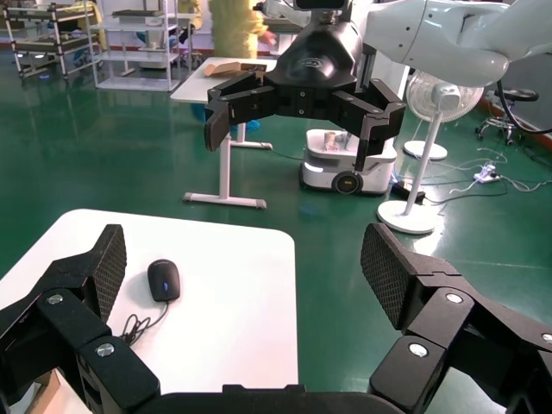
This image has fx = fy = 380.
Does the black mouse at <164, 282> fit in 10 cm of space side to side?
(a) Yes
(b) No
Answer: (a)
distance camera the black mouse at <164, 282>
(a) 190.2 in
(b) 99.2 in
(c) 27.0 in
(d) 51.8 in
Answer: (c)
